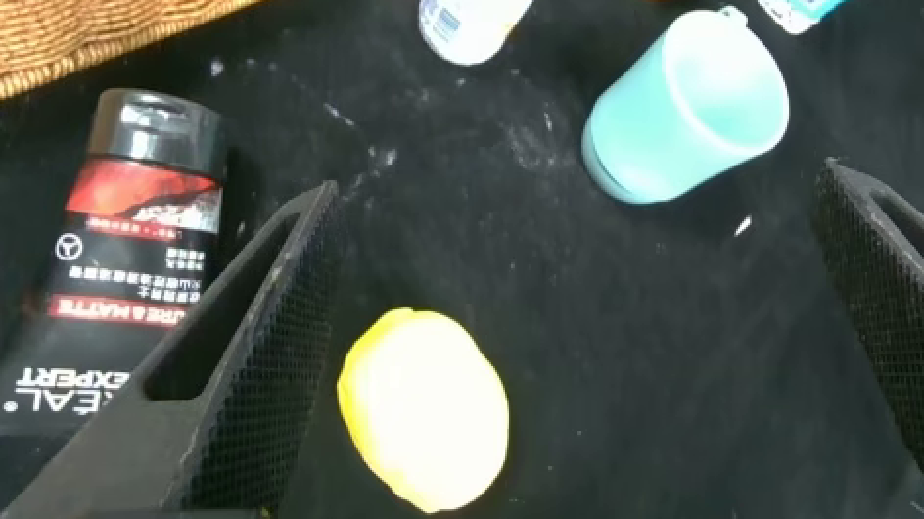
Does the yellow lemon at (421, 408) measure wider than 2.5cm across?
Yes.
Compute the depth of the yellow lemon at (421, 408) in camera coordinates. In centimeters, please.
23.6cm.
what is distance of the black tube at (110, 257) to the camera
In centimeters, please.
22.4cm.
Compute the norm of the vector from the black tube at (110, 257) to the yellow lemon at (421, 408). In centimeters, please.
12.4cm.
